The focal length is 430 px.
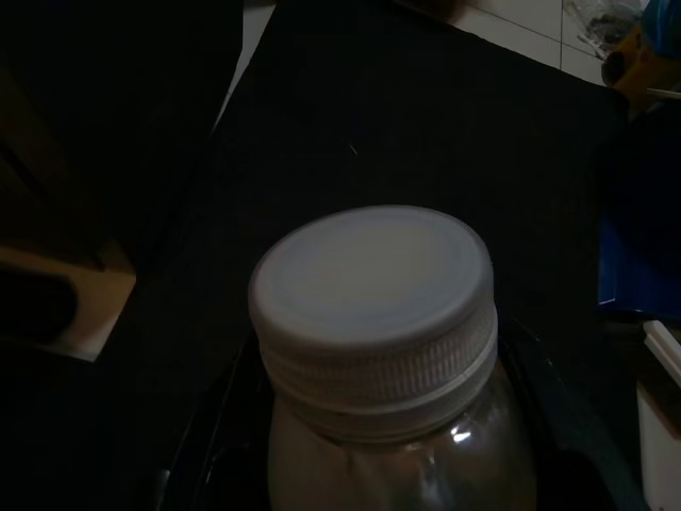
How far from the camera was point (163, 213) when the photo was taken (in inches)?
20.73

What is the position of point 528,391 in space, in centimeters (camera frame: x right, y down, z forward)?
(2.9, 2.2, 6.7)

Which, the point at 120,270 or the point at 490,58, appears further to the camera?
the point at 490,58

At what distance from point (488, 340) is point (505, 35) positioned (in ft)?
3.02

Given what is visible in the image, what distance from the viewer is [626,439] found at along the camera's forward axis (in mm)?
592

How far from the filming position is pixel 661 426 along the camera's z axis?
0.61 m

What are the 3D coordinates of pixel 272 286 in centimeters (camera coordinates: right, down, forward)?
(-1.1, 0.6, 6.7)

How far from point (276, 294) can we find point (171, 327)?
0.48 metres

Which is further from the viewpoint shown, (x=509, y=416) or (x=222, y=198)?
(x=222, y=198)

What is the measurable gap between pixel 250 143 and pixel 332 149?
120 millimetres

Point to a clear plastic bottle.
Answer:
[398,458]

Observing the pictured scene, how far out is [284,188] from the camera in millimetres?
592

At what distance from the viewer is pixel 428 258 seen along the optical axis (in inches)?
2.62

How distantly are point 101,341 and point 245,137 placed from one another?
0.32m

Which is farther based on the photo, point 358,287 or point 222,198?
point 222,198

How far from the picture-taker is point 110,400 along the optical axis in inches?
18.08

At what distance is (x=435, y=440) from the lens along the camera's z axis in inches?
2.47

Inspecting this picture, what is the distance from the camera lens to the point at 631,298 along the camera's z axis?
662 millimetres
